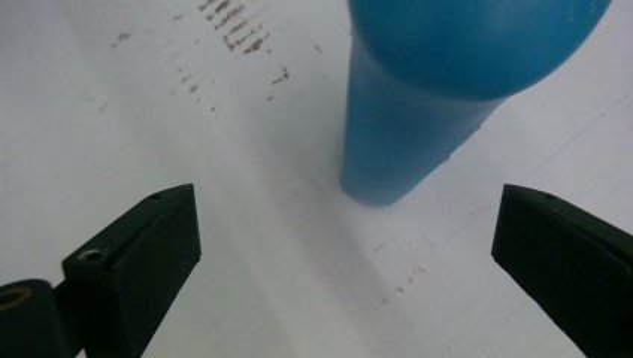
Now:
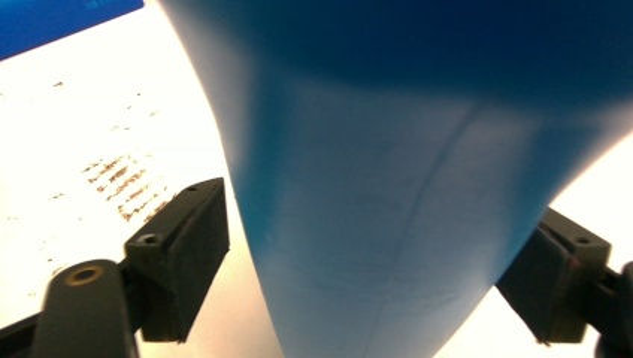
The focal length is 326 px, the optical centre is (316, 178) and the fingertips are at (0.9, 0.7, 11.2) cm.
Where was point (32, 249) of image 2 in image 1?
[166, 60]
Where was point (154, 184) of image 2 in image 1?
[251, 21]
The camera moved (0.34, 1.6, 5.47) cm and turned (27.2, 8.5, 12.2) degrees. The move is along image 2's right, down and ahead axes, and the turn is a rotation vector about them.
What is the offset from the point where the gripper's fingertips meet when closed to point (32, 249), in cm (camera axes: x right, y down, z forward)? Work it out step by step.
In image 1: (166, 60)
Lens distortion: small
Corrected for the turn = (166, 60) rotated by (-27.2, -8.5, -12.2) degrees = (102, 257)
Shift in x = 102 - 32 = 70 px
Pixels from centre = 102 - 316 = -214 px
Depth = (focal length * move right - pixels from centre * move ahead) / shift = (326 * 0.34 - (-214) * 5.47) / 70 = (110.84 - (-1170.58)) / 70 = 1281.42 / 70 = 18.3 cm
Right of the camera ≈ -16.1 cm
Down from the camera ≈ 4.1 cm
From the fingertips = (right, down, depth) - fingertips = (-16.1, 4.1, 18.3) - (0.9, 0.7, 11.2) = (-17.0, 3.4, 7.1) cm
Between the fingers? no
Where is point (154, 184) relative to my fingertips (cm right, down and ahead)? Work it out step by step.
In image 1: (251, 21)
Lens distortion: small
Corrected for the turn = (251, 21) rotated by (-27.2, -8.5, -12.2) degrees = (192, 204)
Shift in x = 192 - 154 = 38 px
Pixels from centre = 192 - 316 = -124 px
Depth = (focal length * move right - pixels from centre * move ahead) / shift = (326 * 0.34 - (-124) * 5.47) / 38 = (110.84 - (-678.28)) / 38 = 789.12 / 38 = 20.8 cm
Right of the camera = (x - centre x) * depth / focal length = (154 - 316) * 20.8 / 326 = -10.3 cm
Down from the camera = (y - centre y) * depth / focal length = (184 - 178) * 20.8 / 326 = 0.4 cm
From the fingertips = (right, down, depth) - fingertips = (-10.3, 0.4, 20.8) - (0.9, 0.7, 11.2) = (-11.2, -0.3, 9.6) cm
Between the fingers? no
